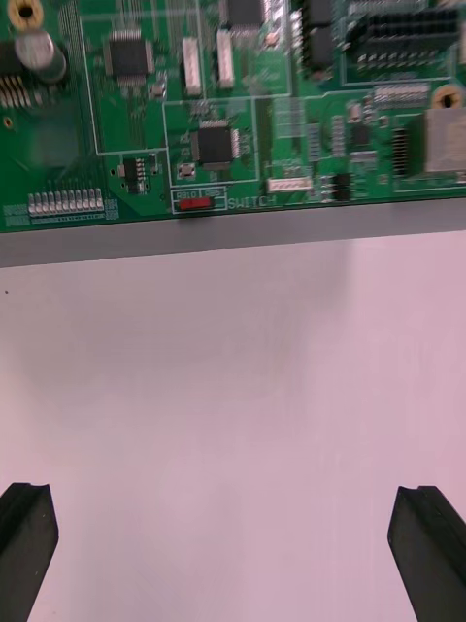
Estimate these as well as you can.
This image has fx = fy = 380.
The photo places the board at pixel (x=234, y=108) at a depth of 10.9 centimetres.
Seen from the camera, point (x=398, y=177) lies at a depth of 11.5 centimetres.
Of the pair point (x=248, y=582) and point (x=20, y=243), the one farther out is point (x=248, y=582).
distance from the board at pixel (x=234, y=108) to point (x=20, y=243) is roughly 7.5 centimetres
